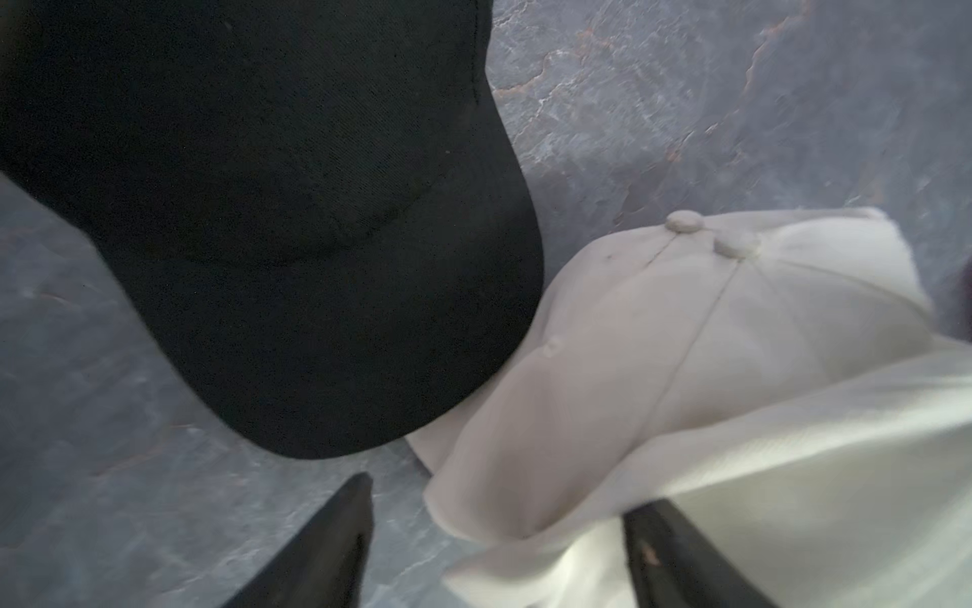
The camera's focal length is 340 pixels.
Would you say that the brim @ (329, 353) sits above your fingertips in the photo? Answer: Yes.
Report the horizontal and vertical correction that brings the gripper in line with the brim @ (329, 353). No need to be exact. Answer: That's 67 mm left and 5 mm up.
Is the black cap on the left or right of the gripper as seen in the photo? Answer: Left, no doubt.
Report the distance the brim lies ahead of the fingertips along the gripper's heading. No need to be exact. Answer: About 55 mm.
